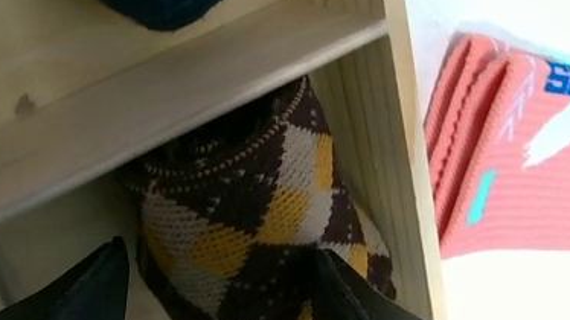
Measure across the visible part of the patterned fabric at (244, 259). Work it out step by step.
Physical size ≈ 5.6 cm
Opposite edges: (161, 300), (355, 206)
Size in the image = sqrt((355 - 161)^2 + (300 - 206)^2) = 216 px
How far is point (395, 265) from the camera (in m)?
0.194
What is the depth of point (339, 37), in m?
0.139
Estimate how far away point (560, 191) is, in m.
0.260
